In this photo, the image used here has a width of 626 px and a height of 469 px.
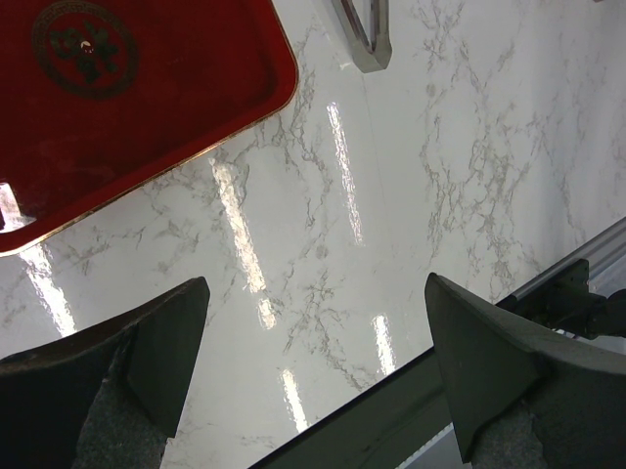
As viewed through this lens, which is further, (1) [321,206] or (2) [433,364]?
(2) [433,364]

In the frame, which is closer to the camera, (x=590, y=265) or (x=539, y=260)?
(x=539, y=260)

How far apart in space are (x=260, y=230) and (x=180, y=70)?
0.13 m

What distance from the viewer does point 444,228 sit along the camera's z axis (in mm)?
422

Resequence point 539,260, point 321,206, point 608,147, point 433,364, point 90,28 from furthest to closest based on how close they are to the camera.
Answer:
point 608,147, point 539,260, point 433,364, point 321,206, point 90,28

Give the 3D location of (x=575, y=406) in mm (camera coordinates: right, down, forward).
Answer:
(41, 28, 61)

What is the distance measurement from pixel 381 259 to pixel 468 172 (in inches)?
5.76

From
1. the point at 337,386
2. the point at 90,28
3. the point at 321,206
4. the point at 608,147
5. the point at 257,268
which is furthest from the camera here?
the point at 608,147

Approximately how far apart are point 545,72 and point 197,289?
1.677 feet

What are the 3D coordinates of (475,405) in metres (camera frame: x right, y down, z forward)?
(0.041, 0.045, 0.100)

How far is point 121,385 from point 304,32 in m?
0.29

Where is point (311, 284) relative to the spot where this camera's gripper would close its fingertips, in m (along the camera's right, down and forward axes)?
(-0.005, 0.025, 0.196)

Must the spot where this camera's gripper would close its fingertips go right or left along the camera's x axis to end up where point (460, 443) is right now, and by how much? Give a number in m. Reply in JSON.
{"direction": "right", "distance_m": 0.044}

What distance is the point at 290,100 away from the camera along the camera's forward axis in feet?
0.93

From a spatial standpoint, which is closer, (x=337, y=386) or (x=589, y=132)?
(x=337, y=386)

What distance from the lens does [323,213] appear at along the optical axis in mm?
339

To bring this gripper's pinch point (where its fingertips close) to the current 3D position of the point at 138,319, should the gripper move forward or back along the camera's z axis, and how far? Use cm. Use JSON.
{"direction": "back", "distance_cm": 5.1}

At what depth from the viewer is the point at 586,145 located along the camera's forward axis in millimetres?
545

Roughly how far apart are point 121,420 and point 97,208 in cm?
18.2

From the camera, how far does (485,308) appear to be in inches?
4.13

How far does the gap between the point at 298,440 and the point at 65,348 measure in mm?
343

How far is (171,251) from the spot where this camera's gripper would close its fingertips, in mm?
166

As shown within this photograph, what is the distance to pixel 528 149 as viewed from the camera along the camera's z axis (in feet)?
1.56

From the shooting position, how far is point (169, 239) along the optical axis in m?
0.28

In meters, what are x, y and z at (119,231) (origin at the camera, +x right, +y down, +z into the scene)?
(-0.135, -0.003, 0.258)

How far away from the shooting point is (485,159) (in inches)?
17.23

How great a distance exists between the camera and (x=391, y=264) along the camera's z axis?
1.284 ft
